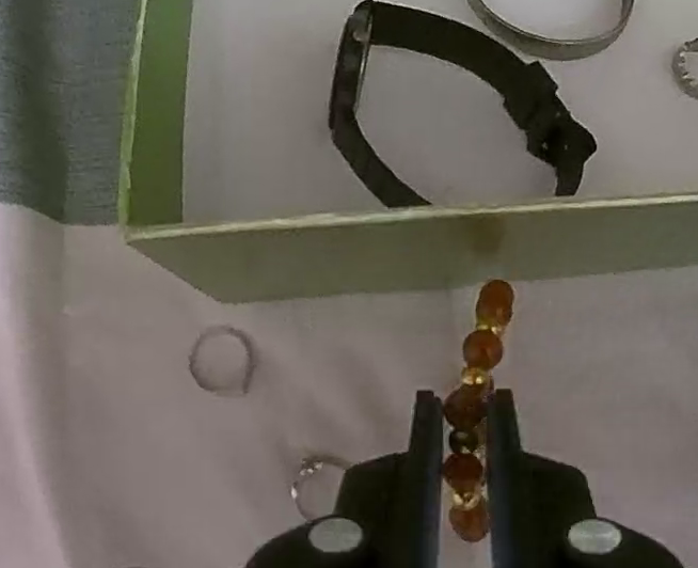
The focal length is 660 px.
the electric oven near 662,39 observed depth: Not found
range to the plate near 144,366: Not in this picture
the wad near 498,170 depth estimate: Can't see any wad
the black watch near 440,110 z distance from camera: 18.6cm
